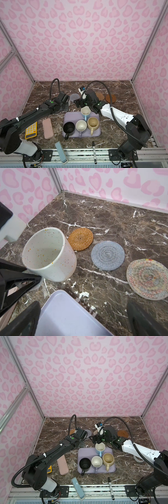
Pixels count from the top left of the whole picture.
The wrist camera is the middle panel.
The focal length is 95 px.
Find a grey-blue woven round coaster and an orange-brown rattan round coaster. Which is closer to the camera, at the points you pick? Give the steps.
Grey-blue woven round coaster: pixel (107, 255), depth: about 31.3 cm
Orange-brown rattan round coaster: pixel (80, 239), depth: about 37.6 cm
Compare the depths: 31.3 < 37.6
Answer: grey-blue woven round coaster
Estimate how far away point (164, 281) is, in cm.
23.7
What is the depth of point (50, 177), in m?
0.596
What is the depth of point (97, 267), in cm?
30.9
